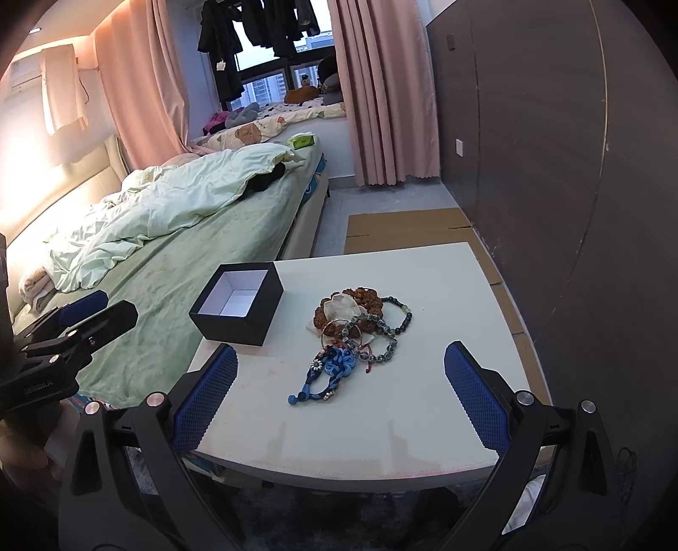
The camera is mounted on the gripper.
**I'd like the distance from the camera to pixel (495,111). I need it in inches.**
The depth is 28.8 in.

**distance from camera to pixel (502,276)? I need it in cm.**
That's 93.4 cm.

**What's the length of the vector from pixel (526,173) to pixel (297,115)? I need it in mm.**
Roughly 1520 mm in a straight line.

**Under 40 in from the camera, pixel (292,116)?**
no

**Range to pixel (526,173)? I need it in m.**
Looks like 0.645 m.

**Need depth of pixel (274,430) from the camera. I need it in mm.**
Depth: 241 mm.

